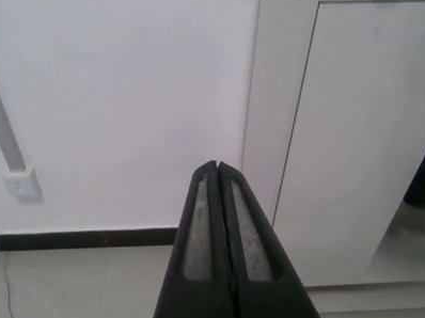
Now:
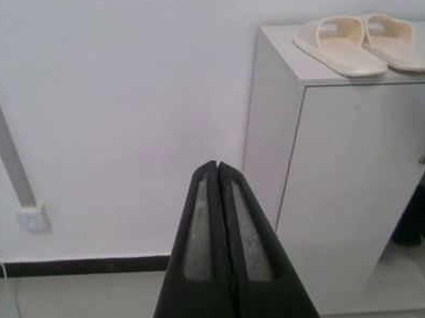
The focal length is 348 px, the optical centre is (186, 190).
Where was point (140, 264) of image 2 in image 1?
[136, 237]
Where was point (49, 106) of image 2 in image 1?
[38, 55]
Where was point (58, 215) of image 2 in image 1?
[49, 181]
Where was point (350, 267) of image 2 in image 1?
[362, 229]
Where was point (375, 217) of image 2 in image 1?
[391, 169]
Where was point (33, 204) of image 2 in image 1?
[22, 168]
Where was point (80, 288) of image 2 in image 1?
[73, 262]
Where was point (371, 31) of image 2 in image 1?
out of view
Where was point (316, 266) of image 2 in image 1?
[325, 227]
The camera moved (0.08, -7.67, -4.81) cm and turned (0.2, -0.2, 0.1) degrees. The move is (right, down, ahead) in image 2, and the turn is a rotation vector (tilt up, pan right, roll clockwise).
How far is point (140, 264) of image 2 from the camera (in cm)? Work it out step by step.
Same point in image 1: (136, 237)
Lens distortion: small
With the camera's turn undone = (136, 237) rotated by (-0.2, 0.2, -0.1) degrees = (137, 238)
Disparity in y = 238 - 264 = -26 px
Pixels from centre = 238 - 190 = 48 px
Depth = (focal length * move down - pixels from centre * move ahead) / disparity = (348 * (-7.67) - 48 * (-4.81)) / (-26) = (-2669.16 - (-230.88)) / (-26) = -2438.28 / (-26) = 93.8 cm
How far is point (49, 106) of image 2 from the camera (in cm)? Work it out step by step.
Same point in image 1: (38, 55)
Lens distortion: small
With the camera's turn undone = (38, 55) rotated by (-0.2, 0.2, -0.1) degrees = (39, 57)
Disparity in y = 57 - 106 = -49 px
Pixels from centre = 57 - 190 = -133 px
Depth = (focal length * move down - pixels from centre * move ahead) / disparity = (348 * (-7.67) - (-133) * (-4.81)) / (-49) = (-2669.16 - 639.73) / (-49) = -3308.89 / (-49) = 67.5 cm
